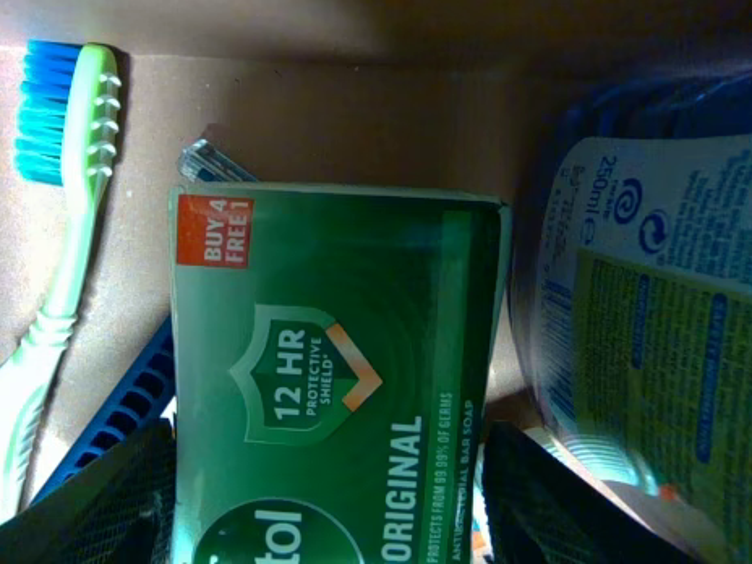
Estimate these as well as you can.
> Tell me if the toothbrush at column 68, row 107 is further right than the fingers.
no
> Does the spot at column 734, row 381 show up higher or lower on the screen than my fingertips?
higher
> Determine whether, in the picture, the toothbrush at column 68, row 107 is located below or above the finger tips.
above
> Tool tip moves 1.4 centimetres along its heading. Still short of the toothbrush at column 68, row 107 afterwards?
yes
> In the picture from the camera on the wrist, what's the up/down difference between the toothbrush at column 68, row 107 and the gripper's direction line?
up 5.7 centimetres
